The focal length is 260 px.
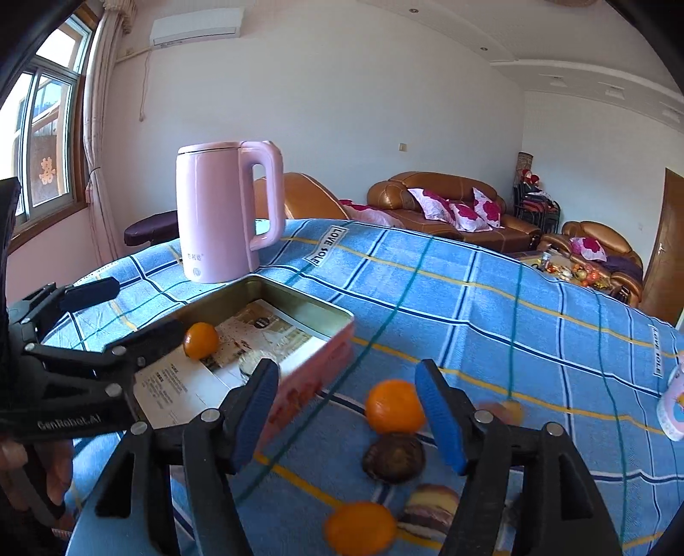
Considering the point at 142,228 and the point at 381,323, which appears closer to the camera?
the point at 381,323

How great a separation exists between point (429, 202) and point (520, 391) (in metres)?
2.218

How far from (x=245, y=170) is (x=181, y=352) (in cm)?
26.4

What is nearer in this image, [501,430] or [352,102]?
[501,430]

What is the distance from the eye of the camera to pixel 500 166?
3085 mm

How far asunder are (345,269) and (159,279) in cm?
31.3

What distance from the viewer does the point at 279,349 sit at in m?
0.256

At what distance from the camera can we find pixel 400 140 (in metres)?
2.378

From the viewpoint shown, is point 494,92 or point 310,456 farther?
point 494,92

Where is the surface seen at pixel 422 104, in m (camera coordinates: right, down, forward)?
(0.854, -2.092, 2.259)

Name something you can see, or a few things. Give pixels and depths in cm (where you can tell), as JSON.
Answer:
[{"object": "rectangular tin tray", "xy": [329, 338]}, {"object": "cut purple fruit", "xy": [430, 500], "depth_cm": 10.8}, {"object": "dark passion fruit", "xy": [394, 457], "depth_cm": 14.0}, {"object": "pink electric kettle", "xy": [226, 209], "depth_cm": 34.2}]

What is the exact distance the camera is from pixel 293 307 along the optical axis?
11.41 inches

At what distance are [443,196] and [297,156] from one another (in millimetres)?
1529

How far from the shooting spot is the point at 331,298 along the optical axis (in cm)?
34.6

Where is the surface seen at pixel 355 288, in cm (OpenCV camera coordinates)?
(1.4, -0.9, 36.6)

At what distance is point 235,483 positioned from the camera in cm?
13.2

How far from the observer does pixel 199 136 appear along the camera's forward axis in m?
1.613

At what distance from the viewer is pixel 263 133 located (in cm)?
184.8
